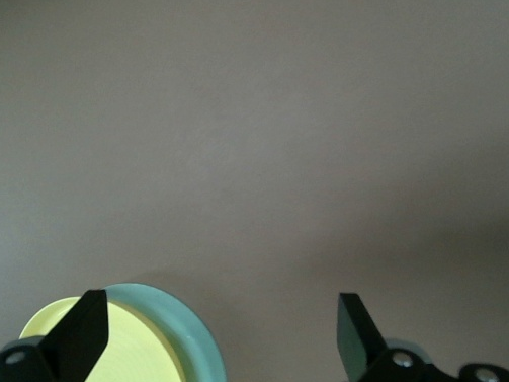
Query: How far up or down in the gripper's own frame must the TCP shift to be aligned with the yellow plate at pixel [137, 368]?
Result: 130 mm down
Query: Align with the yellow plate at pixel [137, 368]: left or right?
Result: left
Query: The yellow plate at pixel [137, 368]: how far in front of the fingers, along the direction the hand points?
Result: 145 mm
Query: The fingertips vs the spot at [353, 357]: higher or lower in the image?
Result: higher
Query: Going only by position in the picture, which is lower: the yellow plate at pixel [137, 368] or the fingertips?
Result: the yellow plate at pixel [137, 368]
